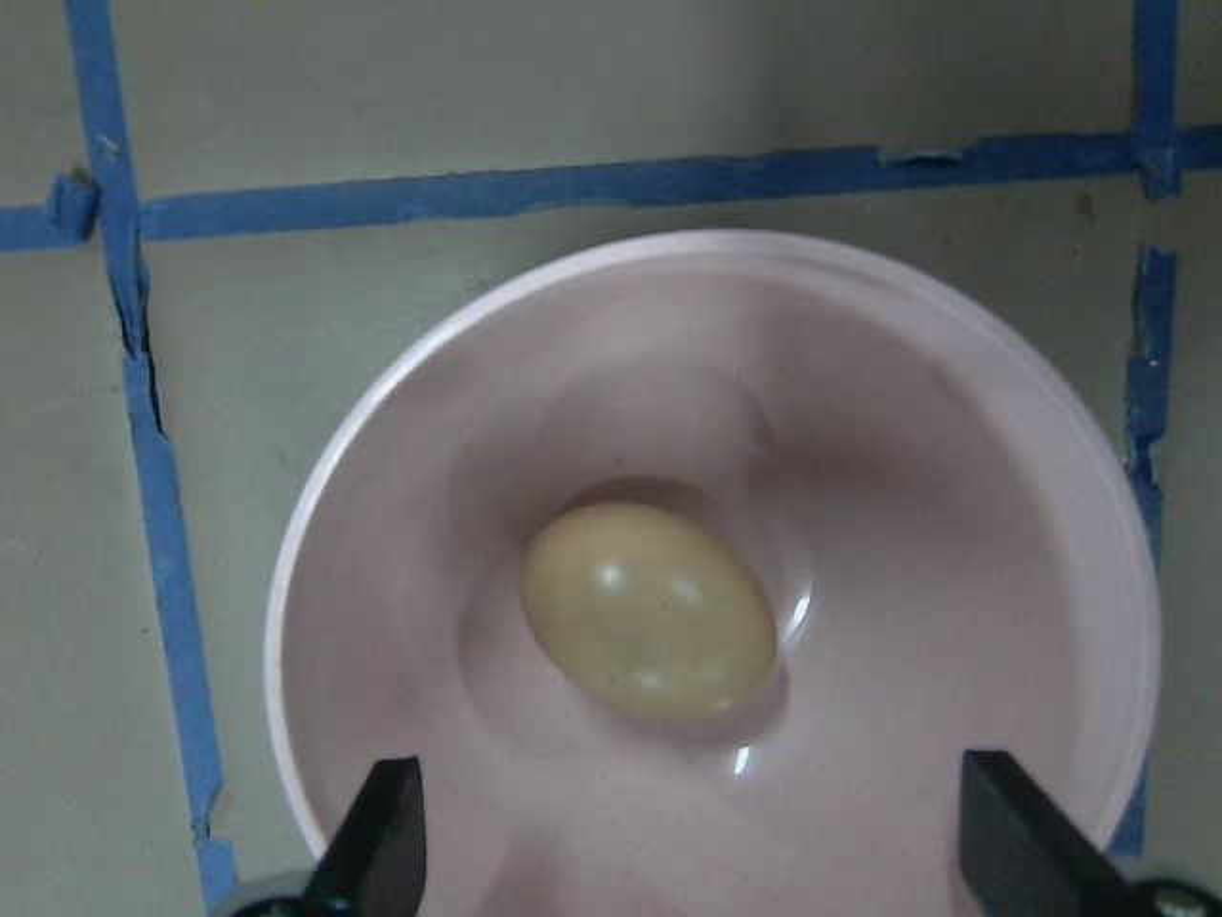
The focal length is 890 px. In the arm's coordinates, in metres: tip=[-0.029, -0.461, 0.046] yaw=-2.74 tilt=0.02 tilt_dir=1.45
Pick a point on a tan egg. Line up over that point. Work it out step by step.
Tan egg: at (650, 608)
Spot straight below the gripper: (677, 721)
Error right in the picture ≈ -0.006 m
Error up in the picture ≈ 0.025 m
Picture right, in the arm's axes = (cos(yaw), sin(yaw)) = (cos(-2.74), sin(-2.74)) = (-0.920, -0.391)
Picture up, in the arm's axes = (-sin(yaw), cos(yaw)) = (0.391, -0.920)
Move = error right × picture right + error up × picture up = -0.006 × (-0.920, -0.391) + 0.025 × (0.391, -0.920) = (0.015, -0.021) m
Target = tip + move = (-0.029, -0.461) + (0.015, -0.021) = (-0.014, -0.482) m
Length of the move = √(0.015² + (-0.021)²) = 0.026 m
Lined up already (within 0.02 m)? 0.026 ≥ 0.02, so no
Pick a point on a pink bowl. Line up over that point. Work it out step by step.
Pink bowl: at (955, 480)
Spot straight below the gripper: (677, 721)
Error right in the picture ≈ 0.057 m
Error up in the picture ≈ 0.050 m
Picture right, in the arm's axes = (cos(yaw), sin(yaw)) = (cos(-2.74), sin(-2.74)) = (-0.920, -0.391)
Picture up, in the arm's axes = (-sin(yaw), cos(yaw)) = (0.391, -0.920)
Move = error right × picture right + error up × picture up = 0.057 × (-0.920, -0.391) + 0.050 × (0.391, -0.920) = (-0.033, -0.068) m
Target = tip + move = (-0.029, -0.461) + (-0.033, -0.068) = (-0.062, -0.529) m
Length of the move = √((-0.033)² + (-0.068)²) = 0.076 m
Lined up already (within 0.02 m)? 0.076 ≥ 0.02, so no
